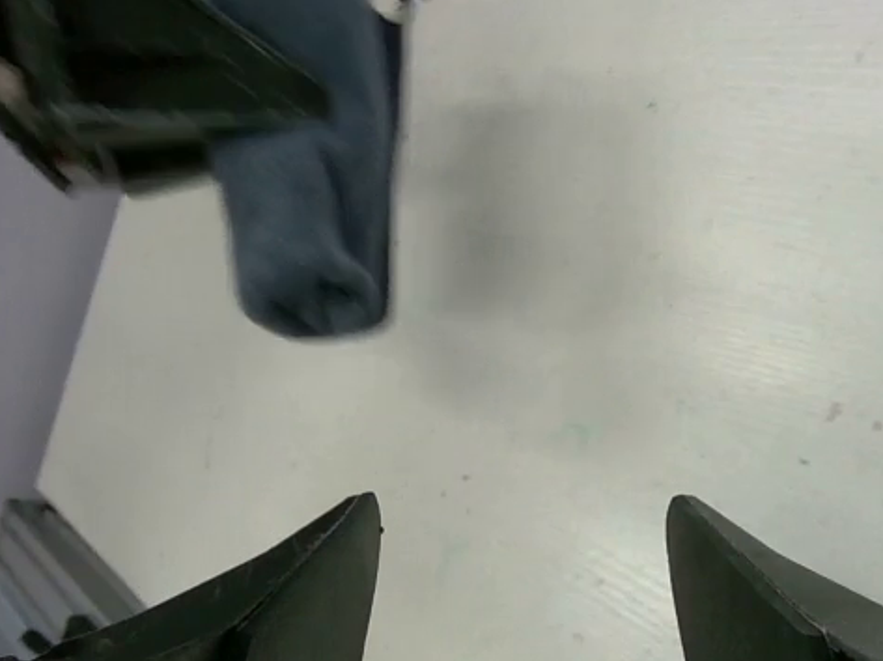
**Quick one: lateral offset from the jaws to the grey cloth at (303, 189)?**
Close to 71mm left.

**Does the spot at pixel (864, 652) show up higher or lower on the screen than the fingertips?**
The spot at pixel (864, 652) is lower in the photo.

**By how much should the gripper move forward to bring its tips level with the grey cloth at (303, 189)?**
About 125mm along the axis.

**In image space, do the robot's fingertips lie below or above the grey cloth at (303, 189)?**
The robot's fingertips appear below the grey cloth at (303, 189) in the image.

